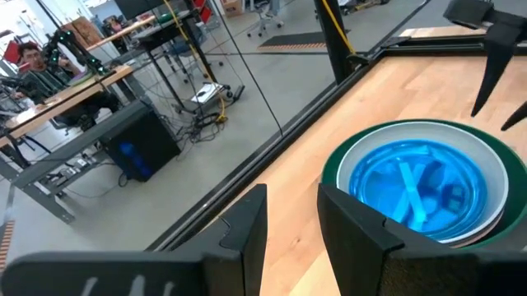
Fingertips to the dark green plate at (515,210), what's the distance? Answer in centimetres. No need to be exact. Return JSON.
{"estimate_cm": 32}

Gripper needs to go left or right to reach the translucent bright blue plate at (416,180)? Return JSON.
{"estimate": "right"}

Please estimate how far the translucent bright blue plate at (416,180) lies ahead of the gripper tips along its pointing axis. Answer in centimetres. No need to be exact. Return JSON.
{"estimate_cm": 23}

